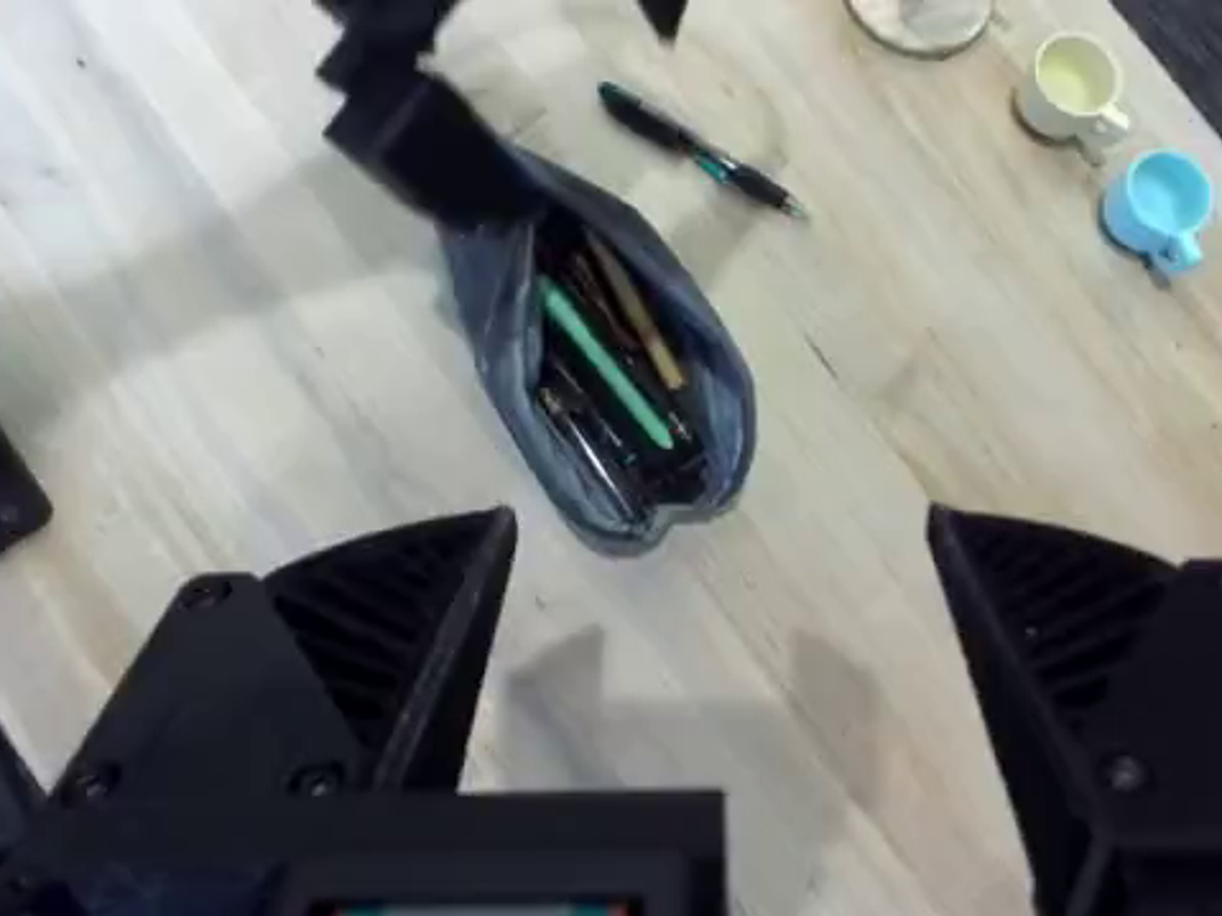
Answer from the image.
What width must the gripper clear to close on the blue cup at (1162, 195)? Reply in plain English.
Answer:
The width of the blue cup at (1162, 195) is 5.6 centimetres.
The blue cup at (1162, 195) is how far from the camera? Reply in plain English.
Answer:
In this image, the depth of the blue cup at (1162, 195) is roughly 57.1 centimetres.
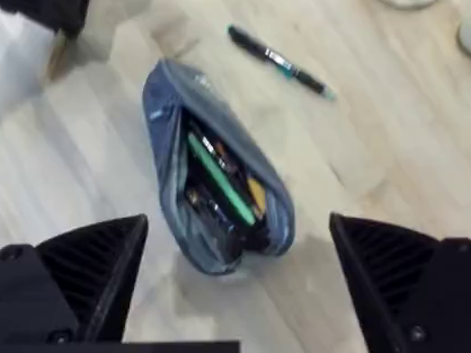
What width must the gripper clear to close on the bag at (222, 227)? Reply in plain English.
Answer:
The width of the bag at (222, 227) is 9.7 centimetres.
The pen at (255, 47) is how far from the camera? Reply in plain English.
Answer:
In this image, the depth of the pen at (255, 47) is roughly 46.3 centimetres.
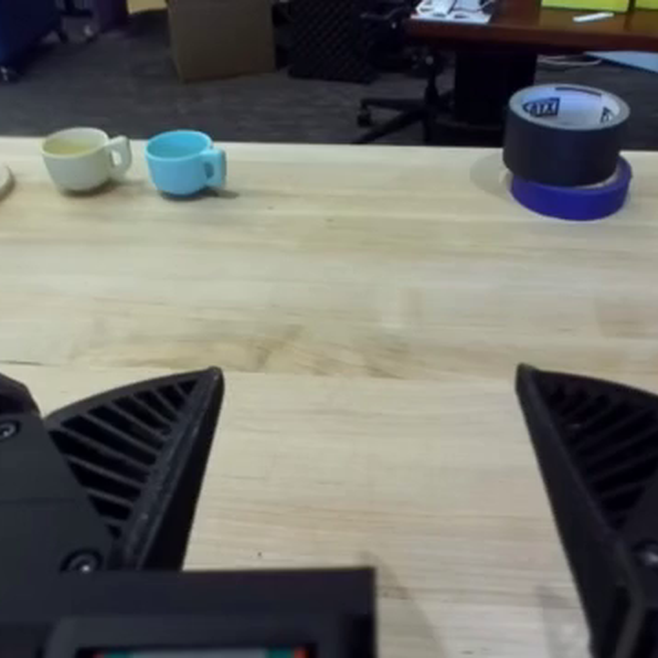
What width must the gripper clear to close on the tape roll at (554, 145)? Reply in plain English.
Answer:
The width of the tape roll at (554, 145) is 8.9 centimetres.
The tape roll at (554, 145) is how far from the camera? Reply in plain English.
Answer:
In this image, the depth of the tape roll at (554, 145) is roughly 50.9 centimetres.
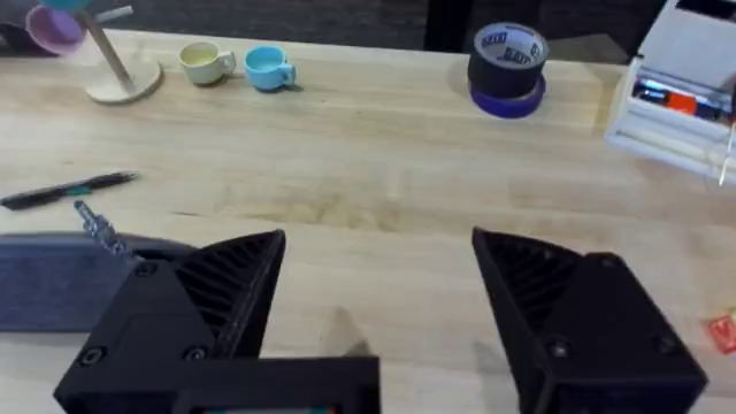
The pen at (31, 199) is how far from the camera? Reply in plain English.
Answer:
In this image, the depth of the pen at (31, 199) is roughly 47.2 centimetres.
